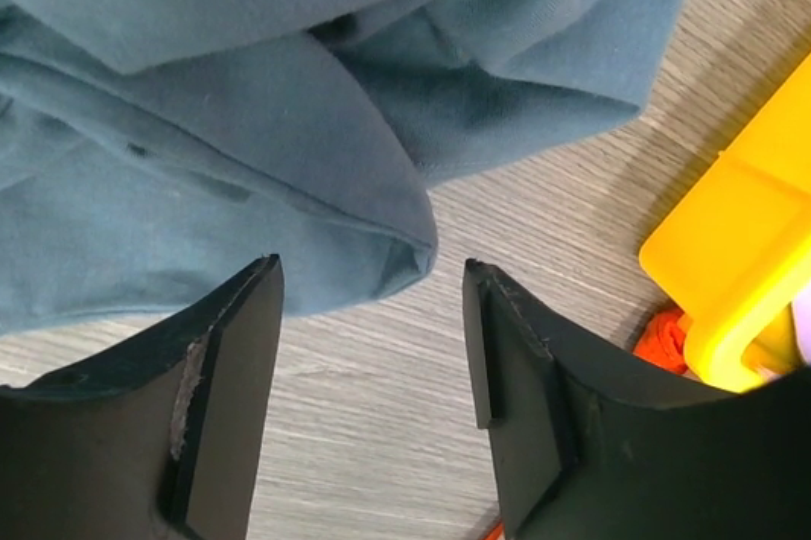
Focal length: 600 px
Are the fingers to the right of the cloth located at column 195, row 58?
Answer: yes
The yellow tray located at column 781, row 203: which way does the cloth located at column 195, row 58 have to move to get there, right or left?
Answer: right
The yellow tray located at column 781, row 203 is the target. Does the cloth located at column 195, row 58 need to go farther from the camera or closer to it to reach it? Answer with one word.
Answer: farther
To get to the cloth located at column 195, row 58, what vertical direction in the photo does the yellow tray located at column 781, row 203 need to move in?
Answer: up
